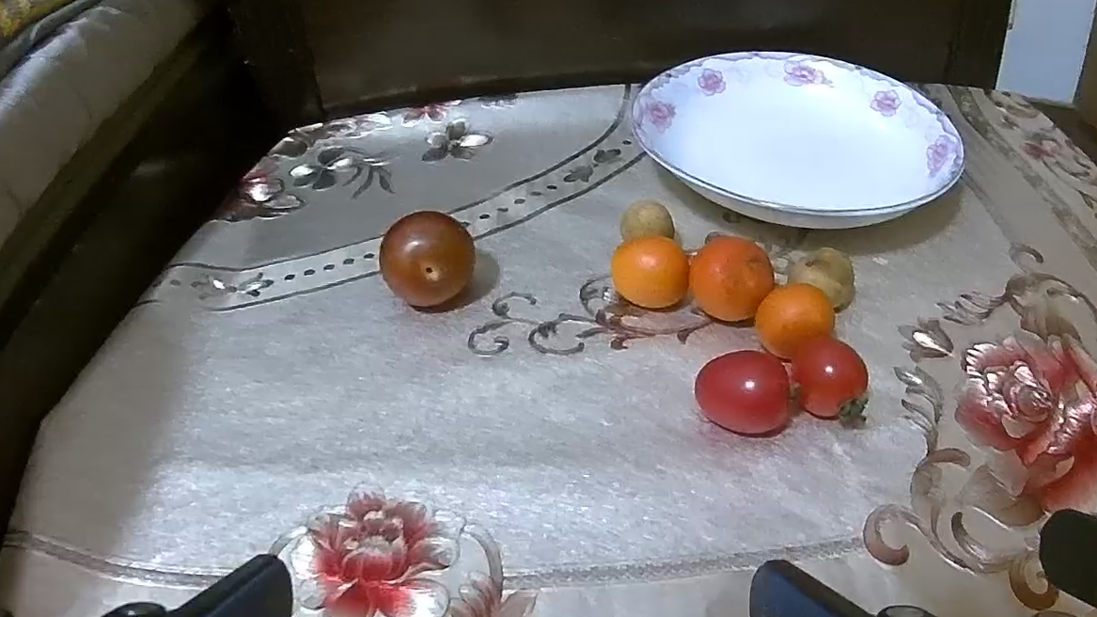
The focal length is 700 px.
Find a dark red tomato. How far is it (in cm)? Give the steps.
Position in the image: (741, 390)
Edges: (742, 351), (742, 434)
Span in pixels = 434 - 351 = 83 px
Actual span ≈ 2.9 cm
Depth = focal length * actual span / span in pixels = 700 * 2.9 / 83 = 24.5 cm
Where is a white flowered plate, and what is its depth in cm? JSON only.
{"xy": [798, 140], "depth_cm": 36.1}
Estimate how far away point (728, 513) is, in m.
0.225
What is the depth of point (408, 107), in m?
0.441
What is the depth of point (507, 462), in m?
0.249
